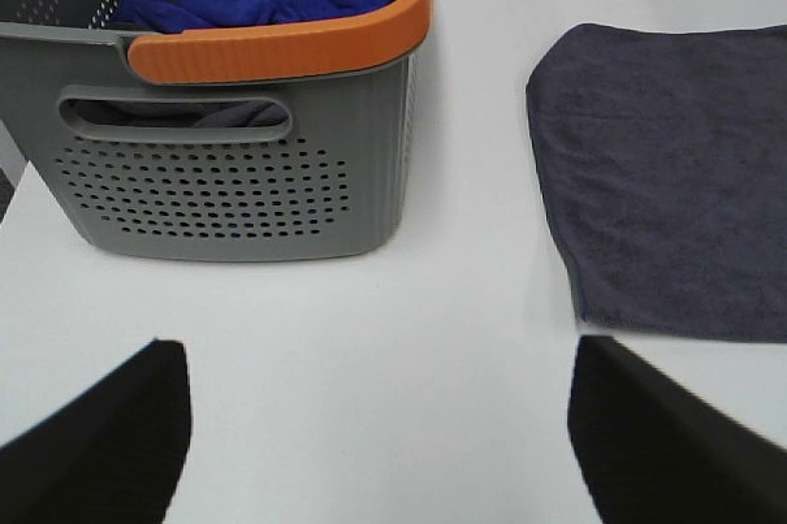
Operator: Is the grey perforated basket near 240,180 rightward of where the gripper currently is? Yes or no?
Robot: no
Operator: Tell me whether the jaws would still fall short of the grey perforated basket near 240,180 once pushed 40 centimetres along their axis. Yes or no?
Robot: no
